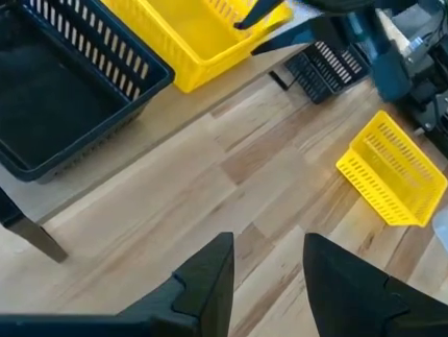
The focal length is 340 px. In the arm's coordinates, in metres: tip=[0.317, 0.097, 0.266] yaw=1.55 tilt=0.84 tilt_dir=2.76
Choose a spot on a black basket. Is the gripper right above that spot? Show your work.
Black basket: at (34, 68)
Going straight down, the gripper lands at: (154, 314)
Error right in the image ≈ -0.124 m
Error up in the image ≈ 0.155 m
Image right, in the arm's axes = (cos(yaw), sin(yaw)) = (cos(1.55), sin(1.55)) = (0.021, 1.000)
Image up, in the arm's axes = (-sin(yaw), cos(yaw)) = (-1.000, 0.021)
Move = error right · image right + error up · image up = -0.124 · (0.021, 1.000) + 0.155 · (-1.000, 0.021) = (-0.158, -0.121) m
New position = tip + move = (0.317, 0.097) + (-0.158, -0.121) = (0.159, -0.024) m
Length of the move = √((-0.158)² + (-0.121)²) = 0.199 m
Lined up (within 0.02 m)? 0.199 ≥ 0.02, so no
